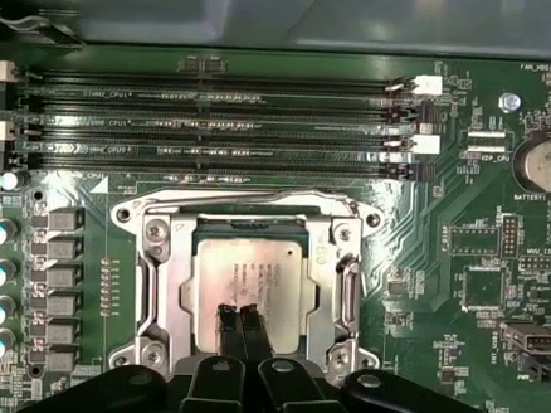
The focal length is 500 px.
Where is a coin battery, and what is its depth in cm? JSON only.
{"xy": [542, 161], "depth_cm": 18.9}
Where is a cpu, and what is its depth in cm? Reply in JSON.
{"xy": [256, 286], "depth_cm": 18.4}
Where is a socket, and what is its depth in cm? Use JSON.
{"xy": [151, 286], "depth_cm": 18.6}
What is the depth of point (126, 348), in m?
0.19
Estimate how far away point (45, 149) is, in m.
0.18
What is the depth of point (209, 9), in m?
0.15
